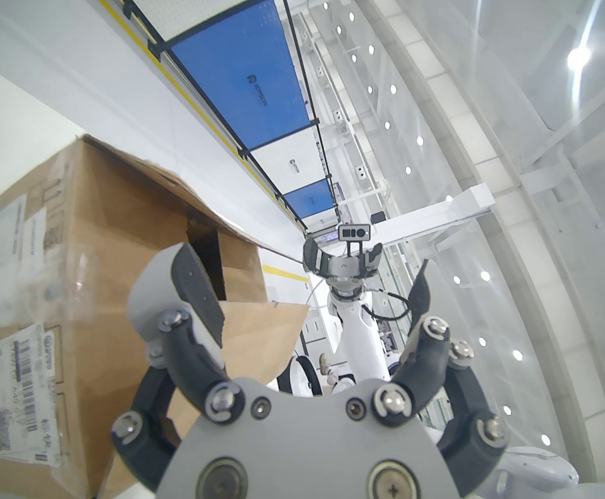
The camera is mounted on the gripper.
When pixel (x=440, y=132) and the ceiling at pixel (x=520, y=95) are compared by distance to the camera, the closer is the ceiling at pixel (x=520, y=95).
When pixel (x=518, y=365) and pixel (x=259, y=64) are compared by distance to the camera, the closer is pixel (x=259, y=64).
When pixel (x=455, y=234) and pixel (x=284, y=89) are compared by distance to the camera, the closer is pixel (x=284, y=89).
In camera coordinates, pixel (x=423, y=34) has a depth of 4.4 meters.
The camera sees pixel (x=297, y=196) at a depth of 4.3 meters.
